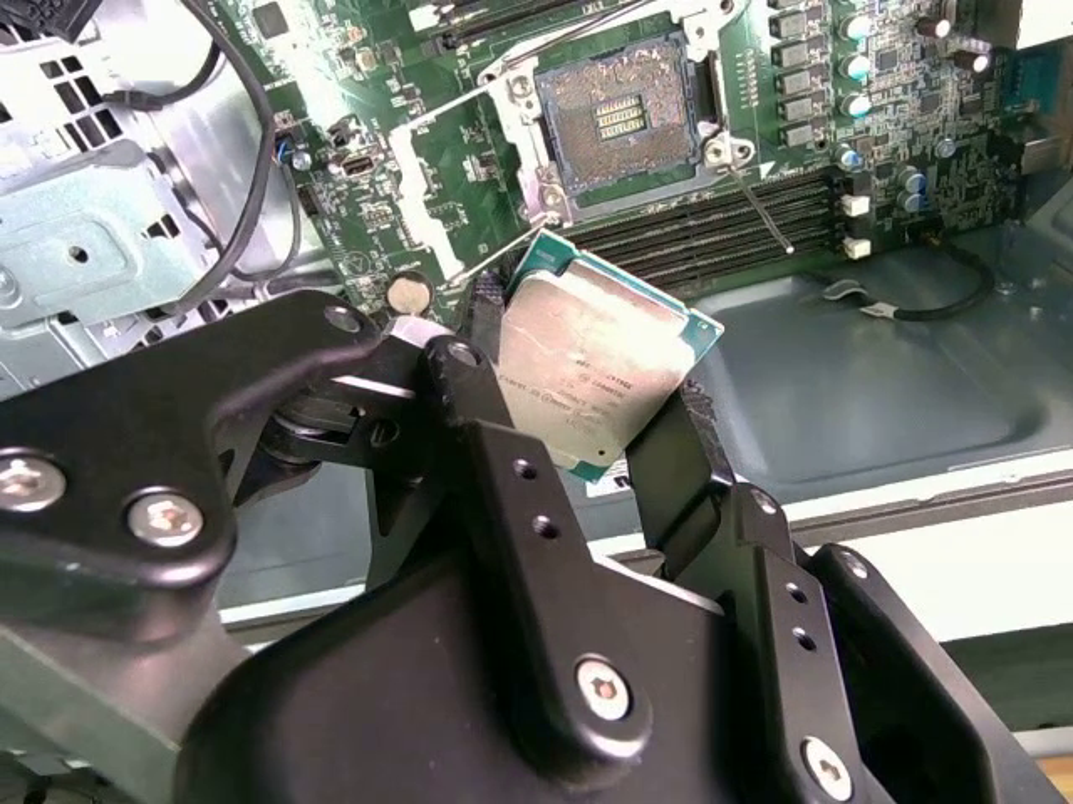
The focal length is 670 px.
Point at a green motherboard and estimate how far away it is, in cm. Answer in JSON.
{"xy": [710, 143], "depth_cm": 27.3}
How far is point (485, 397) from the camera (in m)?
0.110
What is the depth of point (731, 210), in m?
0.292
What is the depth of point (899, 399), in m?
0.233
